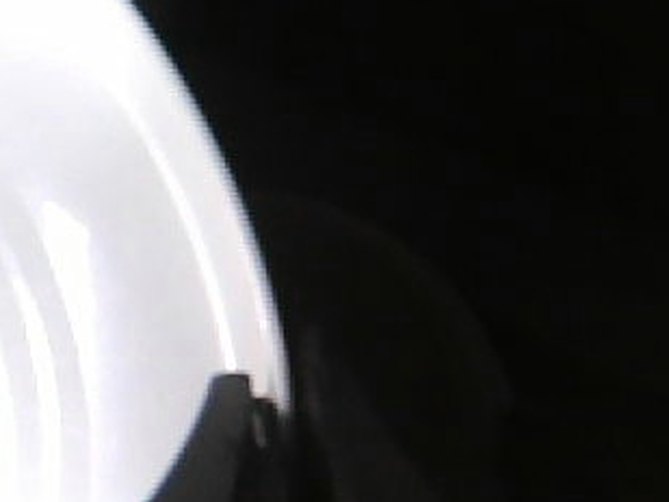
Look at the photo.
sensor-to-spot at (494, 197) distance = 23.3 centimetres.
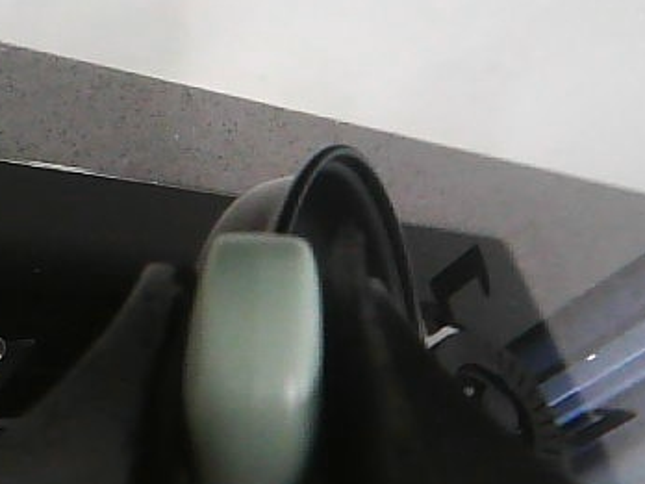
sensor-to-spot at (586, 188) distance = 98.6 centimetres.
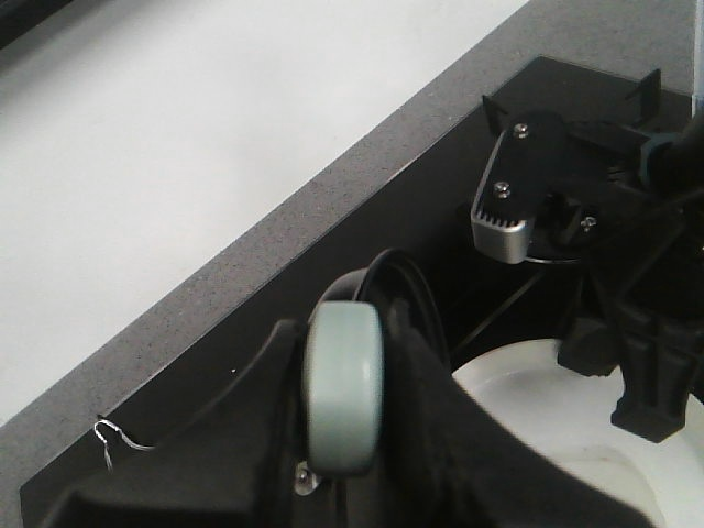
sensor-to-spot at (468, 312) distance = 45.2 centimetres.
